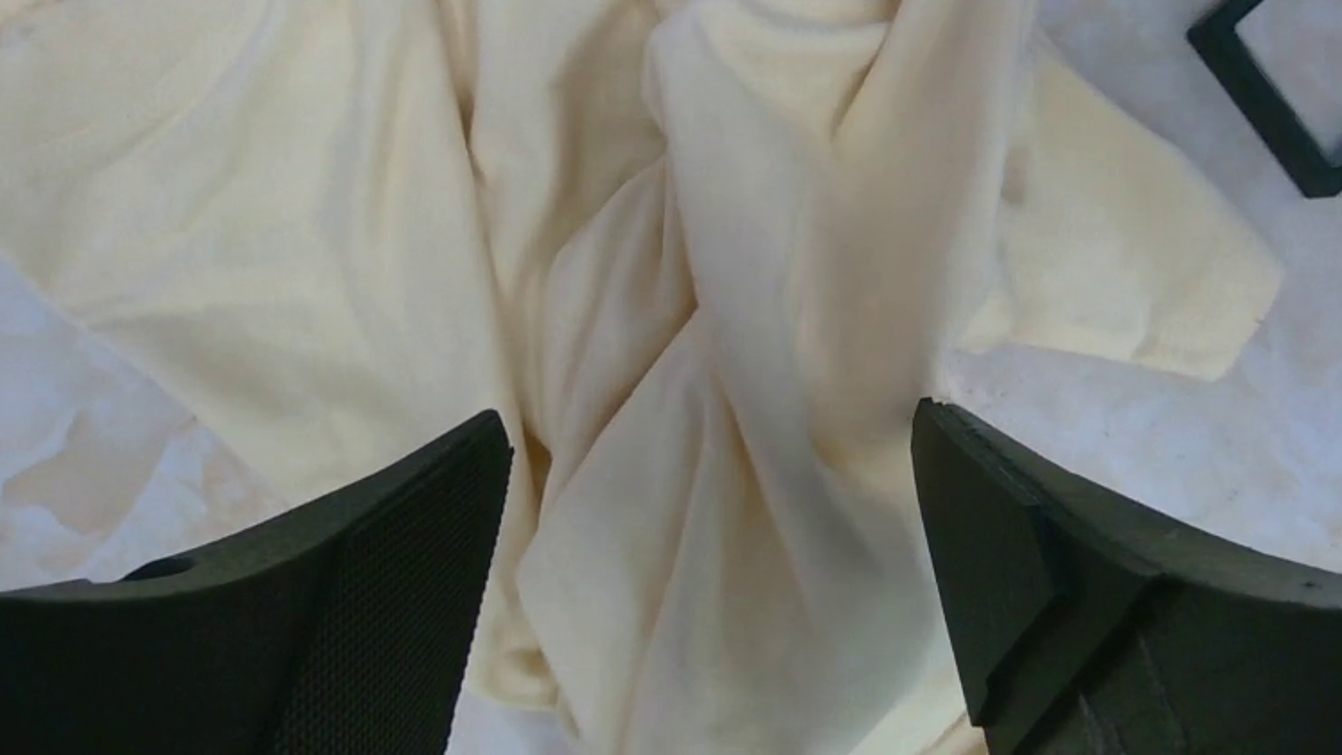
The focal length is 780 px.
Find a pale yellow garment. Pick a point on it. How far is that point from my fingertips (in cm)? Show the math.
Where the fingertips would meet: at (718, 424), depth ≈ 14.9 cm
Pale yellow garment: at (608, 162), depth ≈ 20.7 cm
Forward = object depth - fingertip depth = 20.7 - 14.9 = 5.8 cm
Right of the fingertips ≈ -2.9 cm
Down from the fingertips ≈ -6.2 cm
Total distance = √(forward² + right² + down²) = √(5.8² + (-2.9)² + (-6.2)²) = 9.0 cm
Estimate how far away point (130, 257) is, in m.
0.20
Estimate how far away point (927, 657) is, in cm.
15.9
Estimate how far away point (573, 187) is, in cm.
20.6
